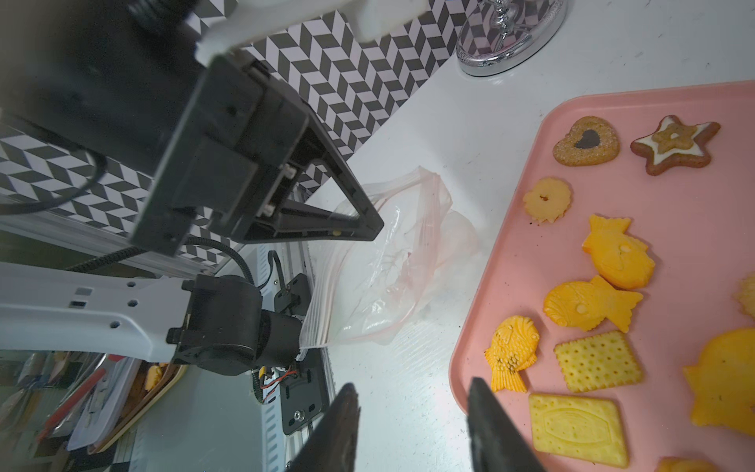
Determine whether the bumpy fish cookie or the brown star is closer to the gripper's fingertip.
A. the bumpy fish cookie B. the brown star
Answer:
A
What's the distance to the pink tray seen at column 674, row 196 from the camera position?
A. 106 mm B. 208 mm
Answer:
B
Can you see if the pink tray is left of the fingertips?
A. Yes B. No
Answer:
B
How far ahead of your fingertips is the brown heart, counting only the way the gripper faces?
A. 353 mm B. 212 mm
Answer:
B
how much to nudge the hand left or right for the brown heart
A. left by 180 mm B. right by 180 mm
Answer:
B
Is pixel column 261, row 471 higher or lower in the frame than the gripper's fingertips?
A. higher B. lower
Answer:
B
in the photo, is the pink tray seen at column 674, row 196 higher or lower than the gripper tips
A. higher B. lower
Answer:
A
